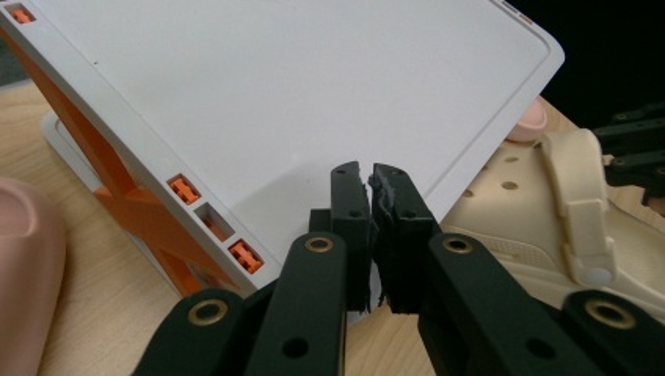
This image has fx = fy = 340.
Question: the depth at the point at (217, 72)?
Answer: 125 mm.

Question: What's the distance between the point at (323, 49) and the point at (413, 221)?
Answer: 102 mm.

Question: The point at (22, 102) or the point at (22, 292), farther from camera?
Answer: The point at (22, 102).

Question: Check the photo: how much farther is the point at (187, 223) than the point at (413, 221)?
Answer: 20 mm.

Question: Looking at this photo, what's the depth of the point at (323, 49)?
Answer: 149 mm.

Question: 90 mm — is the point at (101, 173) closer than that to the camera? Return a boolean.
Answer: False

